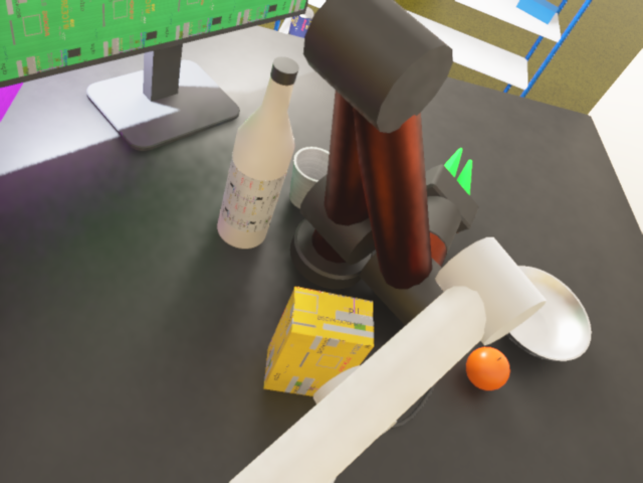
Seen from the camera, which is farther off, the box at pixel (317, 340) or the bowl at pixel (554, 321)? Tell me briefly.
The bowl, it's more distant.
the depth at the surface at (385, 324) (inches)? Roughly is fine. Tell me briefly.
Approximately 32 in.
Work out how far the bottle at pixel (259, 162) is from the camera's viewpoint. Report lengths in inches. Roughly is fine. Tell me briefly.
I'd estimate 27 in.
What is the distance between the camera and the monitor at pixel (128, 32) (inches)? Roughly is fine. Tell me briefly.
Its depth is about 32 in.
